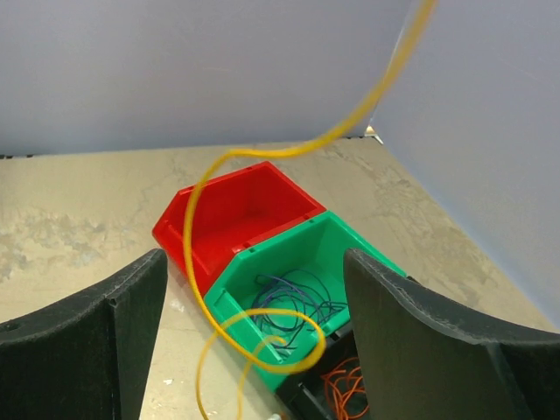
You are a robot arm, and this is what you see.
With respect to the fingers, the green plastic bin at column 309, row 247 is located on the right.
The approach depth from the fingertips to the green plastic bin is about 18.3 cm.
